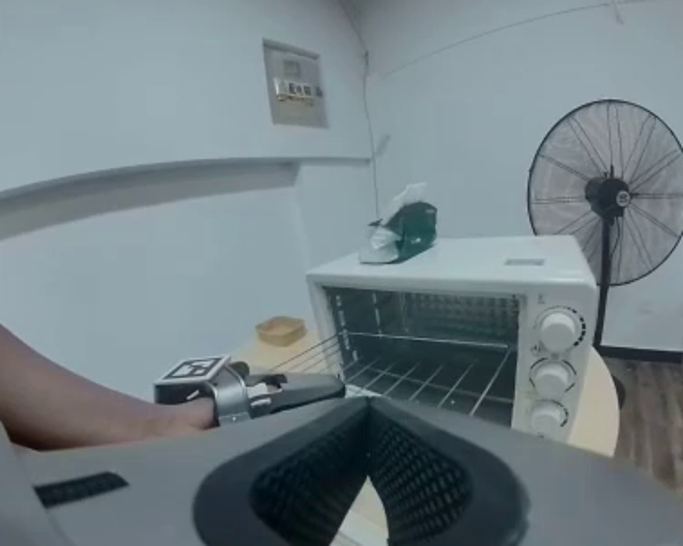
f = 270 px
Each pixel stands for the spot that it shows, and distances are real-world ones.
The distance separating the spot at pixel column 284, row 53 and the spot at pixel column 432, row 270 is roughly 6.2 feet.
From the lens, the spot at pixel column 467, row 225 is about 5.5 feet away.
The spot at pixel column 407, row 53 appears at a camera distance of 5.4 feet.
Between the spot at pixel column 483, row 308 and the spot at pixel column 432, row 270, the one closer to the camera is the spot at pixel column 432, row 270.
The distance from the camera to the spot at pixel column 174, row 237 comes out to 4.2 feet.
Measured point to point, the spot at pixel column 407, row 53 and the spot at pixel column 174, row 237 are 6.5 feet apart.
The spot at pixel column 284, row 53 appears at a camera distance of 4.8 feet.
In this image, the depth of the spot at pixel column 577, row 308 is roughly 0.7 feet.
